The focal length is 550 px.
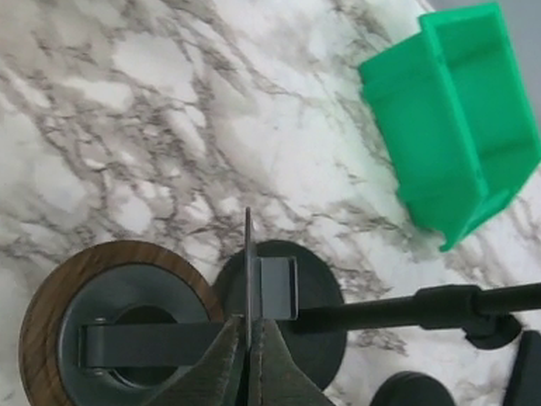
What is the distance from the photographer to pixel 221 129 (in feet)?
1.234

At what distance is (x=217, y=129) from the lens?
374 millimetres

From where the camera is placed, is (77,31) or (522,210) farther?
(522,210)

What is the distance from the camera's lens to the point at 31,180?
0.292 metres

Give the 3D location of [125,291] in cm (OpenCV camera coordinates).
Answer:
(-6.1, 3.7, 23.0)

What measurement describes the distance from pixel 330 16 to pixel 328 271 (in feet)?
0.714

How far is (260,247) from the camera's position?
359 millimetres

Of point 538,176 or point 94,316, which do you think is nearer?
point 94,316

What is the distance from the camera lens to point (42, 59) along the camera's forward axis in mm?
311

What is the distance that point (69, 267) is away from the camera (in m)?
0.221

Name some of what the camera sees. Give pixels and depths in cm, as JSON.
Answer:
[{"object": "small wood-rimmed stand", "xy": [49, 337], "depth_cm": 21.0}]

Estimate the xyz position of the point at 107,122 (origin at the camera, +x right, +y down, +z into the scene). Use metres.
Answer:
(-0.094, -0.046, 0.326)

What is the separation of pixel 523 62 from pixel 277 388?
0.599 m

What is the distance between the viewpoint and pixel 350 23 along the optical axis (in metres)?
0.483

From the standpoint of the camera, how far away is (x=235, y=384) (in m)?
0.095

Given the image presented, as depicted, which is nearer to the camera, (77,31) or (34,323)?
(34,323)

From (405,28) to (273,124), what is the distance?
20.9 cm

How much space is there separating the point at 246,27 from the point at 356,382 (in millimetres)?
273
